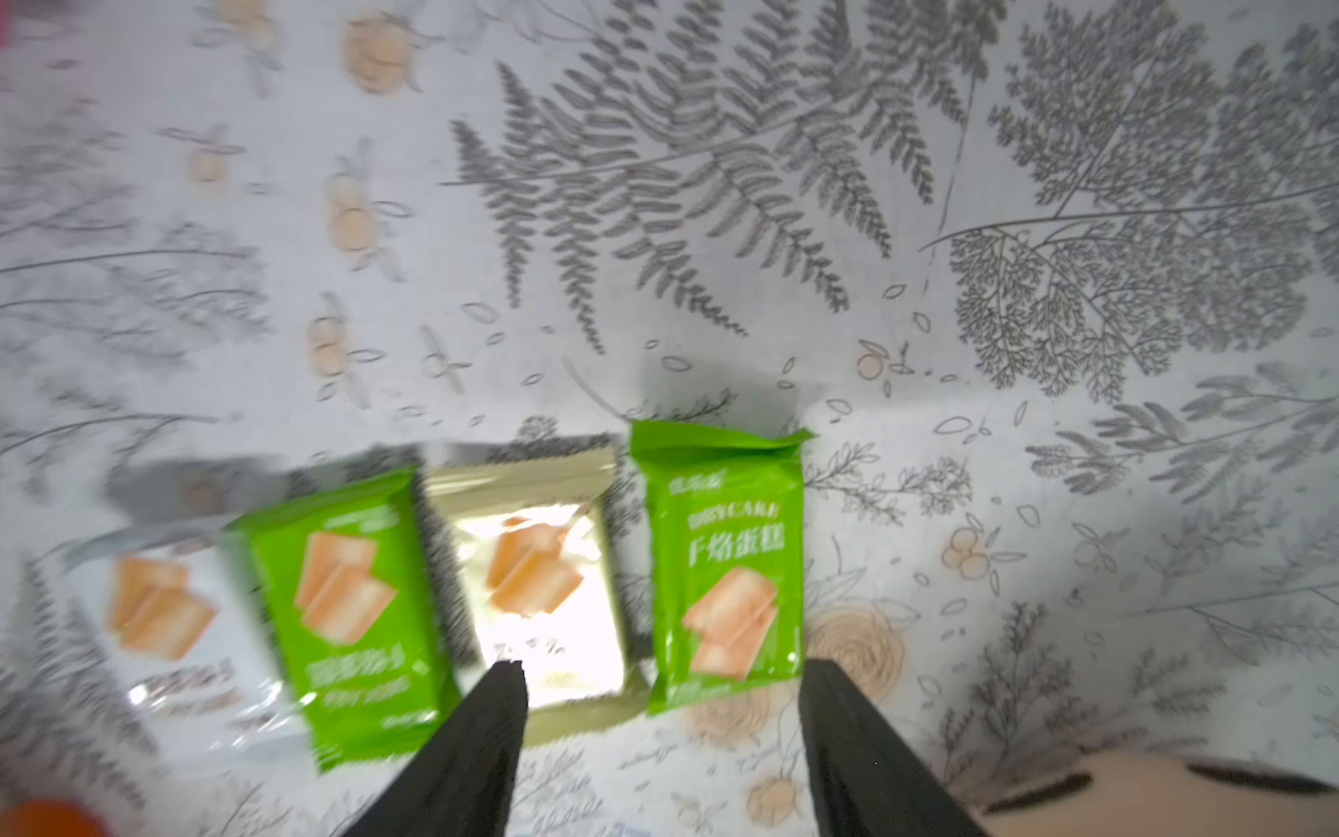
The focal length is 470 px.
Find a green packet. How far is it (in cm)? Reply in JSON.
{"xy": [727, 566], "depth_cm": 13.4}
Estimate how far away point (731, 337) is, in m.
0.14
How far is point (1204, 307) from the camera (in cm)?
14.0
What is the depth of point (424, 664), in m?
0.14
